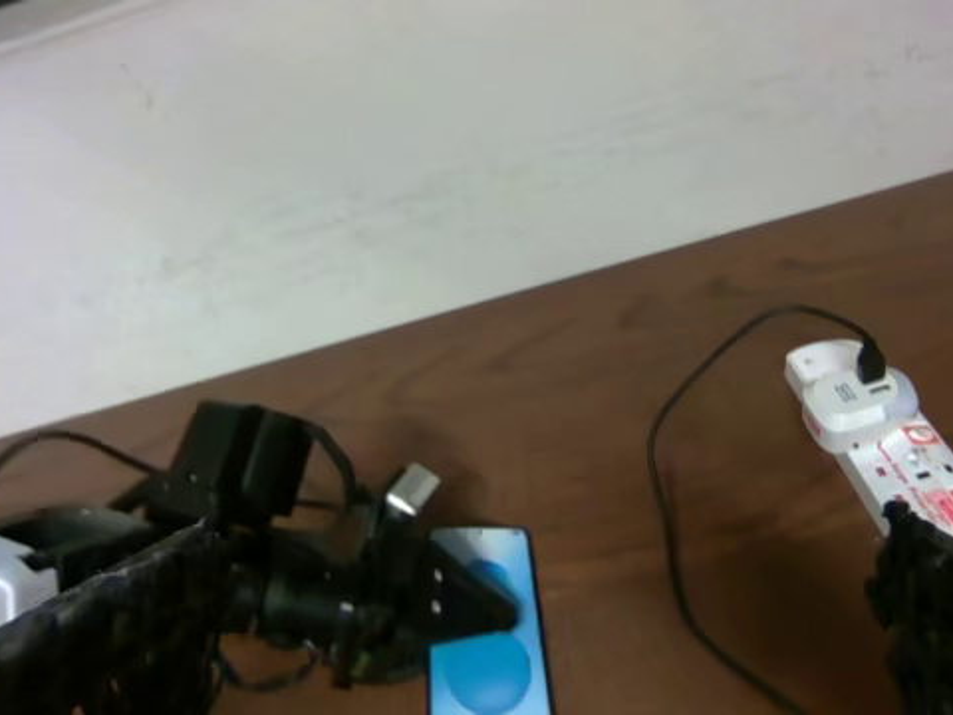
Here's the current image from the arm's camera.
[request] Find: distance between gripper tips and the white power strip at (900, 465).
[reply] The Euclidean distance from the gripper fingertips to the white power strip at (900, 465) is 41.2 cm.
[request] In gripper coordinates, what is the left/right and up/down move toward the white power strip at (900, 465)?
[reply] Aligning the claw with the white power strip at (900, 465) in the gripper's own frame takes 23.8 cm right and 17.3 cm down.
